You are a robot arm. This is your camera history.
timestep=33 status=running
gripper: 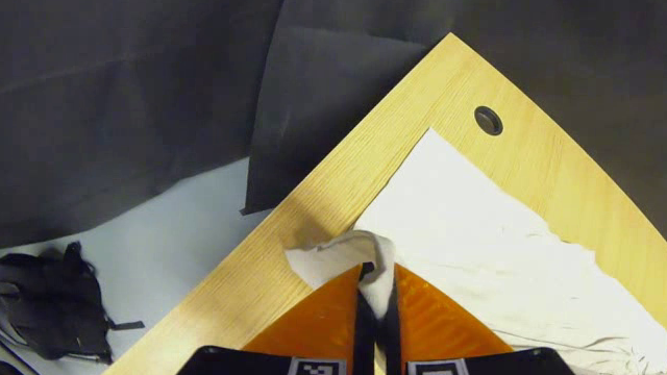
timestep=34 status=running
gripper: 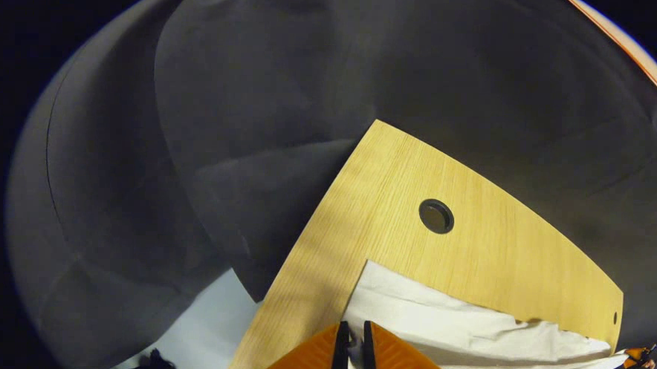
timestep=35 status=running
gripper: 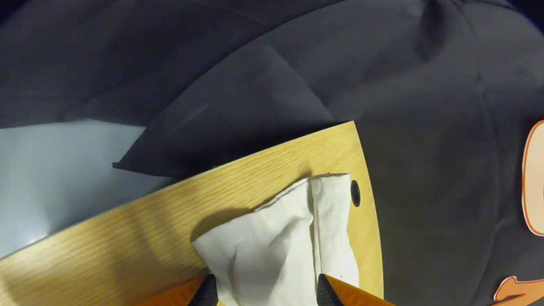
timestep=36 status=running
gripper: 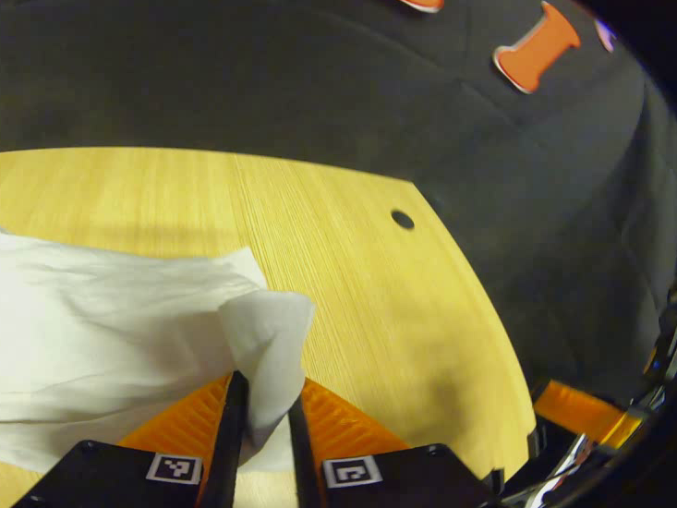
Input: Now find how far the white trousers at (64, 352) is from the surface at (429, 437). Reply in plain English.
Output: The straight-line distance between the surface at (429, 437) and the white trousers at (64, 352) is 42.7 cm.
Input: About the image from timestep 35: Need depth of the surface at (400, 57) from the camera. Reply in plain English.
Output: Relative to the camera, the surface at (400, 57) sits at a depth of 28.3 cm.
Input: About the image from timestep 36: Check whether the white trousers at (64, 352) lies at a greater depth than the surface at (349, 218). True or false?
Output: false
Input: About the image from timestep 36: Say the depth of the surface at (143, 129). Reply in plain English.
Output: The surface at (143, 129) has a depth from the camera of 30.3 cm.
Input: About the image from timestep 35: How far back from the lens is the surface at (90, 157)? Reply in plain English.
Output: The distance from the camera to the surface at (90, 157) is 56.8 cm.
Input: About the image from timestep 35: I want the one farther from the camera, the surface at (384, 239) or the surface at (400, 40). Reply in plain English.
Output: Of the surface at (384, 239) and the surface at (400, 40), the camera is farther from the surface at (384, 239).
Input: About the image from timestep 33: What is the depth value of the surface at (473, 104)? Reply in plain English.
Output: The distance between the lens and the surface at (473, 104) is 47.5 cm.
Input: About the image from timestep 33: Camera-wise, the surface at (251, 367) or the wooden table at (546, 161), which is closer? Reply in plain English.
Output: Comparing how far the surface at (251, 367) and the wooden table at (546, 161) are from the camera, the nearer is the surface at (251, 367).
